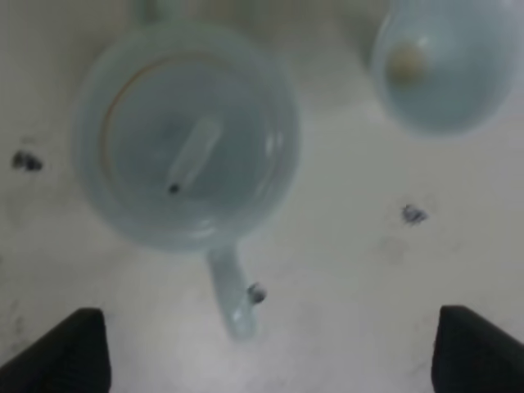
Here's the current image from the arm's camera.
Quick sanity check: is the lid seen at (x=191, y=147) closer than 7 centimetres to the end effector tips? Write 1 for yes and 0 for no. 1
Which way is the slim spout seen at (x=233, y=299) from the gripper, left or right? Left
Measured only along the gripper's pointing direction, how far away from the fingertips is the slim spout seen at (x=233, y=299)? Approximately 1.1 inches
